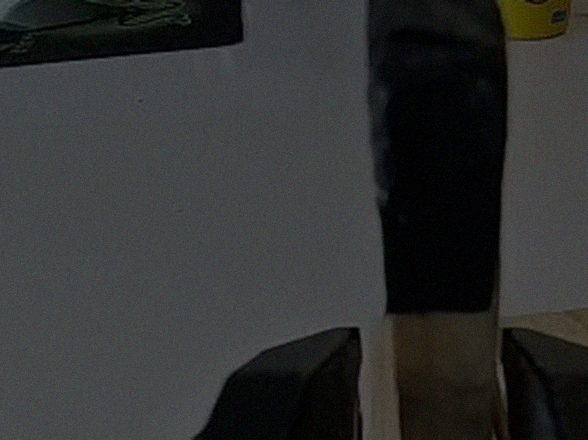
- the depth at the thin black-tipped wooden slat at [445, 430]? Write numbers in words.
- Eight centimetres.
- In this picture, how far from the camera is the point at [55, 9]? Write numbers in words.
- Seventy centimetres.
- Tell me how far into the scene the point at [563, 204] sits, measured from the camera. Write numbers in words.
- Twenty-nine centimetres.
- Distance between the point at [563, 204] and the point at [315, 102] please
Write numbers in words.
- Twenty centimetres.
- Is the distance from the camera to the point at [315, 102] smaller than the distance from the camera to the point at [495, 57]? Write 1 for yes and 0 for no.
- 0
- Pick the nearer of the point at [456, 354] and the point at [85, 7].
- The point at [456, 354].
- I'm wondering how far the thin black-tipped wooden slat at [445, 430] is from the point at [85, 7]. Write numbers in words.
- Seventy centimetres.
